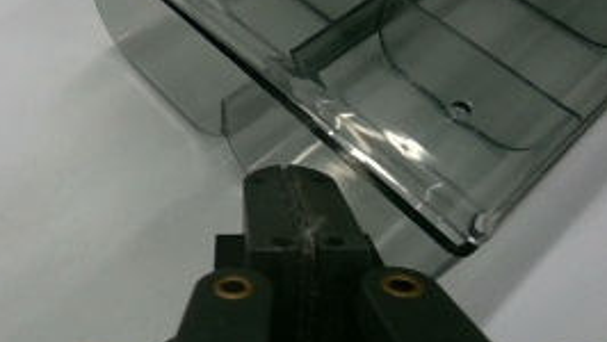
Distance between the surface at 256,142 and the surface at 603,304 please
9.7 cm
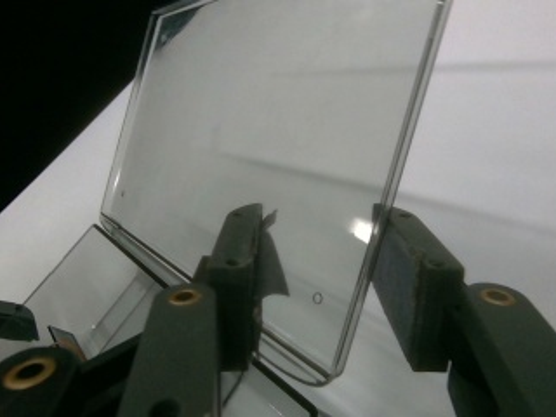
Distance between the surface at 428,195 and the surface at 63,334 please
21.2 cm
